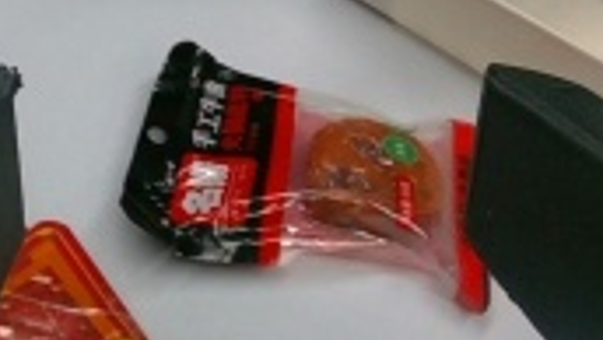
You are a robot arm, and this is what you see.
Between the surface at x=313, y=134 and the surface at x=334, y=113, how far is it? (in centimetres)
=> Approximately 2.5 cm
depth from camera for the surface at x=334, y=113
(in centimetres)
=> Approximately 36.5 cm
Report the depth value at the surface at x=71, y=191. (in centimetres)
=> Approximately 31.6 cm
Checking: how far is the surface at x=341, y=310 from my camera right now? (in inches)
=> Approximately 12.0 in
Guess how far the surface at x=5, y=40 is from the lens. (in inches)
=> Approximately 14.5 in
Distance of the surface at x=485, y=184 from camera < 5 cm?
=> No
